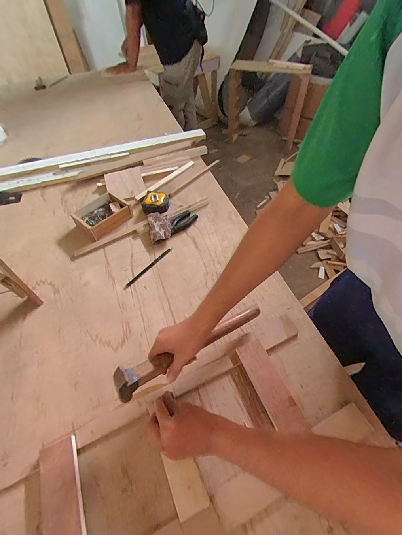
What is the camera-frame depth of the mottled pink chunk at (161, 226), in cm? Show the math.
Opposite edges: (155, 212), (155, 243)
Real size across the view ≈ 9.0 cm
Apparent size = 243 − 212 = 31 px
Focal length ≈ 260 px
Distance from the camera = focal length × real size / apparent size = 260 × 9.0 / 31 = 75.5 cm
